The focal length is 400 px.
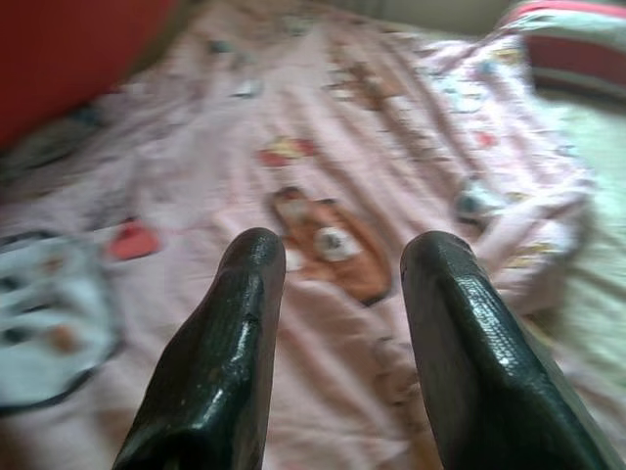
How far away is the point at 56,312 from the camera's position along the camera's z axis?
0.384 m

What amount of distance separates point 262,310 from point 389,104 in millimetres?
809

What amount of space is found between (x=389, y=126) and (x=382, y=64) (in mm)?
297

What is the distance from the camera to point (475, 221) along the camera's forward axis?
22.62 inches

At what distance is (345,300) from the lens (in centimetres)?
43.9

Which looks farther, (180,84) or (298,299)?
(180,84)

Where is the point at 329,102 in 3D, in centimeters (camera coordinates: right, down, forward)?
(3.6, -27.7, 81.8)

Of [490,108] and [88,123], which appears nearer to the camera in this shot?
[88,123]

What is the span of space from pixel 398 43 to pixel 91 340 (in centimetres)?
106.8

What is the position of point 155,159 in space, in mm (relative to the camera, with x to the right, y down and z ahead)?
(-217, -105, 543)

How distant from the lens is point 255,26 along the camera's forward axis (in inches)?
41.44

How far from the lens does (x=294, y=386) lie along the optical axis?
14.91 inches

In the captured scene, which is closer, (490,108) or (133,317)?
(133,317)

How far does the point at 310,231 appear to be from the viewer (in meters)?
0.535

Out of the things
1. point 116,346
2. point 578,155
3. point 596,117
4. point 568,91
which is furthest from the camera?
point 568,91

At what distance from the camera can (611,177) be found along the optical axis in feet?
2.503

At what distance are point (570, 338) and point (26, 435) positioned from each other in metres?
0.569

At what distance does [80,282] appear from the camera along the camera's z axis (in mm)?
413

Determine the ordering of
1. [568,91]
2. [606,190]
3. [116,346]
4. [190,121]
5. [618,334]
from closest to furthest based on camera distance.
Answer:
1. [116,346]
2. [618,334]
3. [190,121]
4. [606,190]
5. [568,91]

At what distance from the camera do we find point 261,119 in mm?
702

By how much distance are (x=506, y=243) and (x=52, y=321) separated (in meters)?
0.500

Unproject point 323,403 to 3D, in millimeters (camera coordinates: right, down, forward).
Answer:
(11, 160, 370)

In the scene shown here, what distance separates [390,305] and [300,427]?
0.560ft
